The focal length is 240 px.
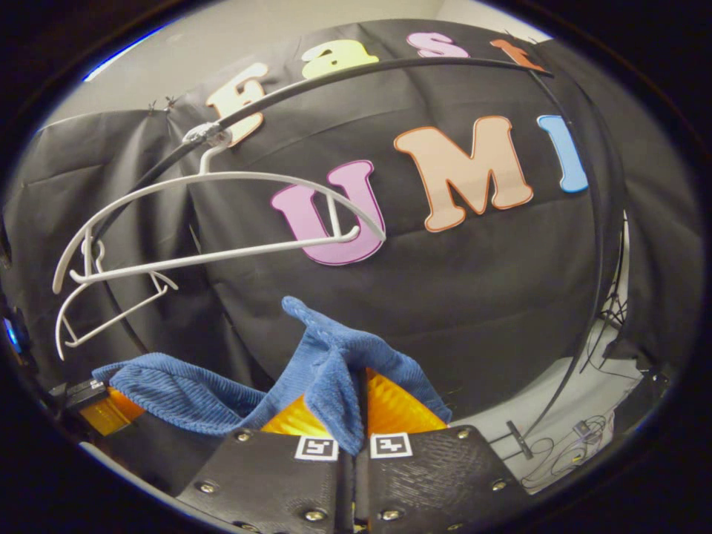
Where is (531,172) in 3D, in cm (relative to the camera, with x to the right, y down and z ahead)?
(50.2, -31.1, 48.8)

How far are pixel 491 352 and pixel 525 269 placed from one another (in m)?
0.355

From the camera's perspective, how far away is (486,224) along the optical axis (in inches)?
22.38

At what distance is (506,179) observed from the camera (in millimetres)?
508

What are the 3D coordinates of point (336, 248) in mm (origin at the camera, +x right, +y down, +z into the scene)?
(-55, -58, 658)

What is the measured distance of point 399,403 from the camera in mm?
96

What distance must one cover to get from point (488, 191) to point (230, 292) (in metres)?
0.867

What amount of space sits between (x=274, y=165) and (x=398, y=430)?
0.699 m

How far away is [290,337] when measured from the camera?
74.4cm

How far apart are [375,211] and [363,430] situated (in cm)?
57.9

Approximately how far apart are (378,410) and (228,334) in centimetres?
81.1

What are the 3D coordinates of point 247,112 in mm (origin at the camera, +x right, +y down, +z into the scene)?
(-119, -197, 189)

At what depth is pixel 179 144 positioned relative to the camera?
0.577 meters

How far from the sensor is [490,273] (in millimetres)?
613

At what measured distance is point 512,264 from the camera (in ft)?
1.945

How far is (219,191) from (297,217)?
0.292 metres

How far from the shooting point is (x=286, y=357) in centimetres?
76.9

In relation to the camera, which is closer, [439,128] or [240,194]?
[439,128]

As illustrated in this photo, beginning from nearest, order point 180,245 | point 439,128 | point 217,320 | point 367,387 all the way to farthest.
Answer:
point 367,387, point 439,128, point 180,245, point 217,320

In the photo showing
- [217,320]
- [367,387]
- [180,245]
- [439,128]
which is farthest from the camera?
[217,320]

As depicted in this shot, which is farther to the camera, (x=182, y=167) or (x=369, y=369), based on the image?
(x=182, y=167)

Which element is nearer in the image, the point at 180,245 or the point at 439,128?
the point at 439,128

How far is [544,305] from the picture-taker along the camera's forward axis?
61.8cm
